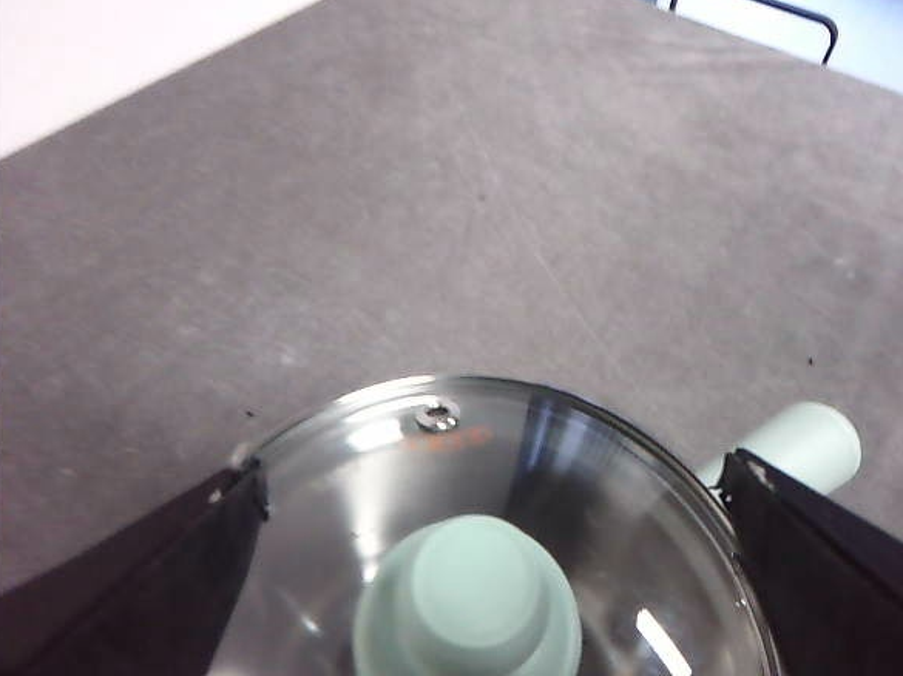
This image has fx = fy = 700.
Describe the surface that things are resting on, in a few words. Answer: A flat, grey-brown surface
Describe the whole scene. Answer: A round, clear lid with a pale green knob and a small metal-rimmed vent sits at the bottom of the view, with a pale green handle sticking out to the right. Two dark gripper fingers reach in from either side. Behind them is a mostly bare grey-brown surface, with bright white areas in the top corners.
Is the gripper pointing at the knob at <466, 602> tightly enough, meaning within 0.01 m? Write 1 for yes and 0 for no. Answer: 0
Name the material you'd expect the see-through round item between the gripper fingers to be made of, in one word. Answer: Glass
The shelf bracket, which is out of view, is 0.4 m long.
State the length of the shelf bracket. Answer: 0.4 m
